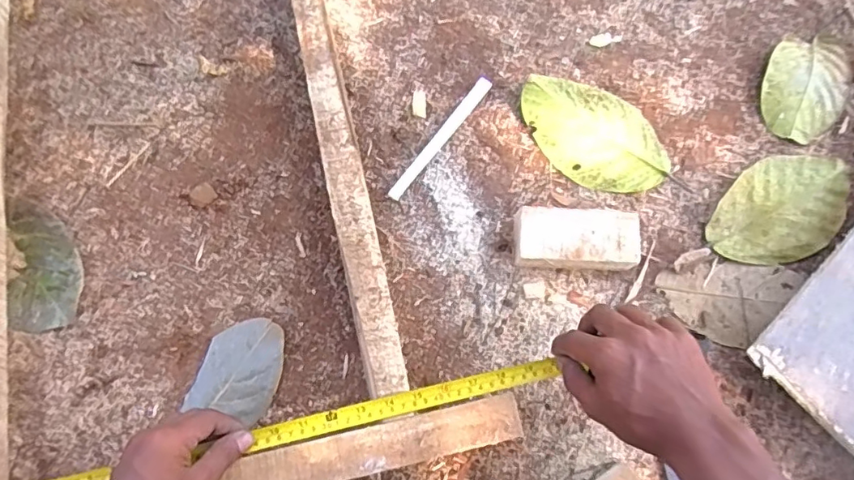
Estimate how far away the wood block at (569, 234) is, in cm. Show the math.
Edge pixels: (513, 236), (641, 241)
Real size ≈ 13.4 cm
Size in the image = √((641 − 513)² + (241 − 236)²) = 128 px
Focal length ≈ 540 px
Depth = focal length × real size / size in the image = 540 × 13.4 / 128 = 56.5 cm
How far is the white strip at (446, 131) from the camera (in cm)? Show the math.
Edge pixels: (488, 79), (391, 199)
Real size ≈ 17.5 cm
Size in the image = √((488 − 391)² + (199 − 79)²) = 154 px
Depth = focal length × real size / size in the image = 540 × 17.5 / 154 = 61.4 cm
